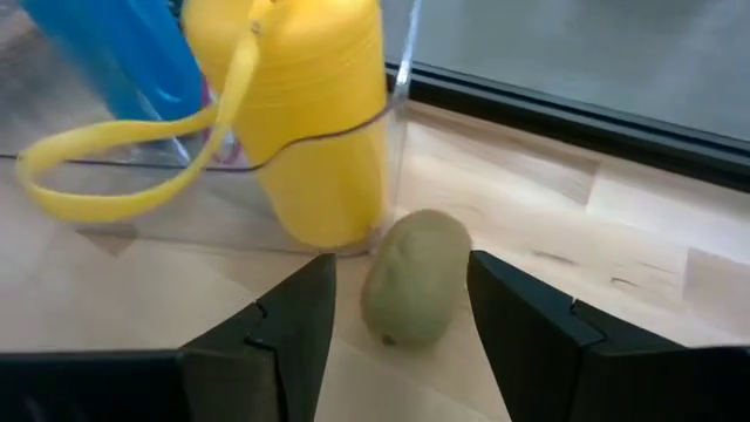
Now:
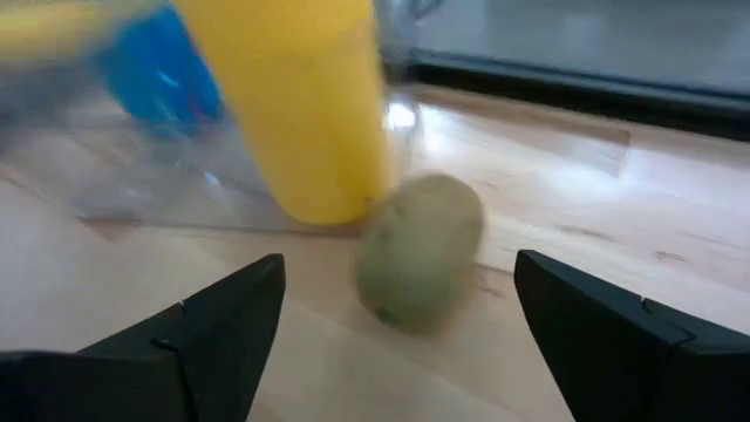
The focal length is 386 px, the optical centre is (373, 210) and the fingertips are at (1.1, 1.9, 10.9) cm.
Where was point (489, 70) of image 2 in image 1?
[473, 93]
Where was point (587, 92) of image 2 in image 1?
[562, 123]
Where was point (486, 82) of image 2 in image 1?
[469, 103]
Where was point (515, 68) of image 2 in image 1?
[497, 93]
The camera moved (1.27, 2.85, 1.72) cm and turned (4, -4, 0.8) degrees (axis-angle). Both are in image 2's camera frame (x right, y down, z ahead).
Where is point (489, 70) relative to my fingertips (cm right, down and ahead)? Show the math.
Match in image 1: (473, 93)
Lens distortion: small
Without the rotation = (473, 93) rotated by (-4, 4, -0.8) degrees = (499, 118)
Shift in y = 118 - 70 = 48 px
Pixels from centre = 118 - 210 = -92 px
Depth = (focal length * move down - pixels from centre * move ahead) / shift = (386 * 2.85 - (-92) * 1.72) / 48 = (1100.1 - (-158.24)) / 48 = 1258.34 / 48 = 26.2 cm
Right of the camera = (x - centre x) * depth / focal length = (489 - 373) * 26.2 / 386 = 7.9 cm
Down from the camera = (y - centre y) * depth / focal length = (70 - 210) * 26.2 / 386 = -9.5 cm
From the fingertips = (right, down, depth) - fingertips = (7.9, -9.5, 26.2) - (1.1, 1.9, 10.9) = (6.8, -11.4, 15.3) cm
Between the fingers? no
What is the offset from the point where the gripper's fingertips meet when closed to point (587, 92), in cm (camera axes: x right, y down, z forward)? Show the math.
Match in image 1: (562, 123)
Lens distortion: small
Without the rotation = (562, 123) rotated by (-4, 4, -0.8) degrees = (593, 145)
Shift in y = 145 - 92 = 53 px
Pixels from centre = 145 - 210 = -65 px
Depth = (focal length * move down - pixels from centre * move ahead) / shift = (386 * 2.85 - (-65) * 1.72) / 53 = (1100.1 - (-111.8)) / 53 = 1211.9 / 53 = 22.9 cm
Right of the camera ≈ 12.9 cm
Down from the camera ≈ -7.1 cm
From the fingertips = (right, down, depth) - fingertips = (12.9, -7.1, 22.9) - (1.1, 1.9, 10.9) = (11.8, -9.0, 12.0) cm
Between the fingers? no
